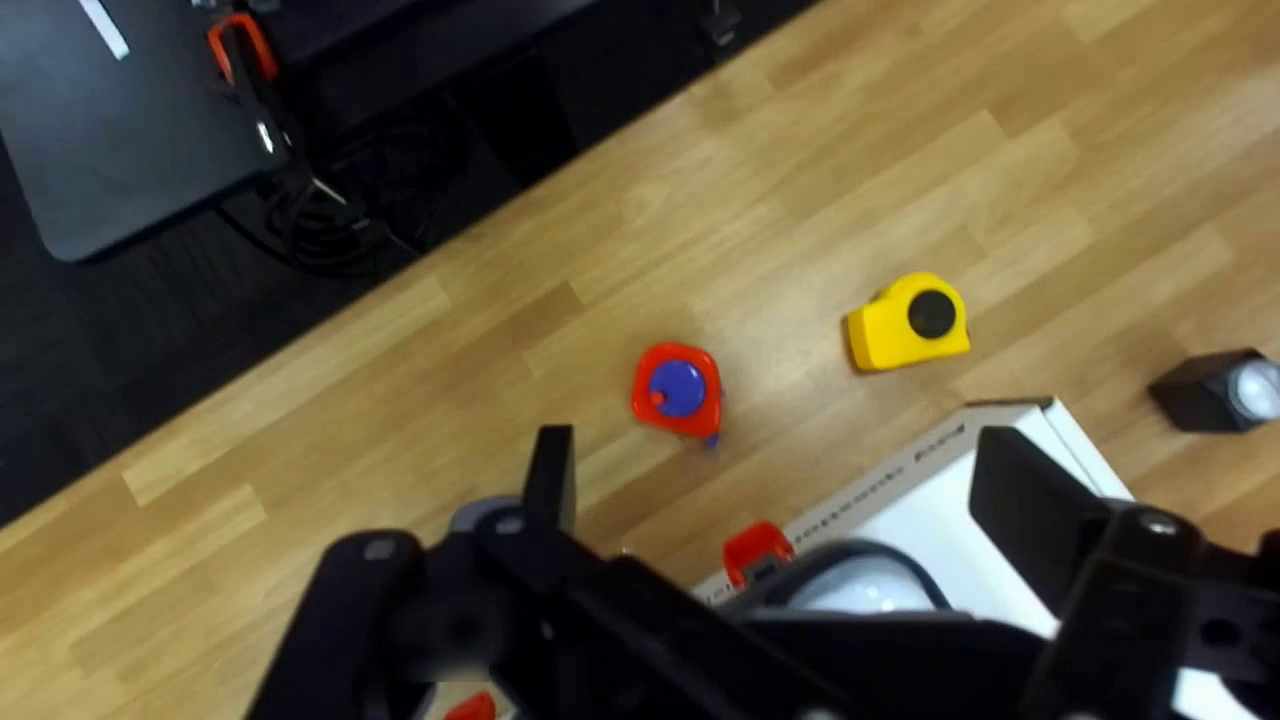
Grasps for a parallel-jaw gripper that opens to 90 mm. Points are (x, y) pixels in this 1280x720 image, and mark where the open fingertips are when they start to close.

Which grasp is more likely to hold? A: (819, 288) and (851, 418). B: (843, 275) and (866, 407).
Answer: B

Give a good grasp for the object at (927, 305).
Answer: [[886, 267], [913, 379]]

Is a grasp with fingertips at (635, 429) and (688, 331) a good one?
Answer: Yes

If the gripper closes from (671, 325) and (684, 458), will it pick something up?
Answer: Yes

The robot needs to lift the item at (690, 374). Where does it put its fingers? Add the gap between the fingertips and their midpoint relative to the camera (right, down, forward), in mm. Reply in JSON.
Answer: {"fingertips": [[640, 438], [714, 340]], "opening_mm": 78, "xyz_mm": [23, 16, 467]}

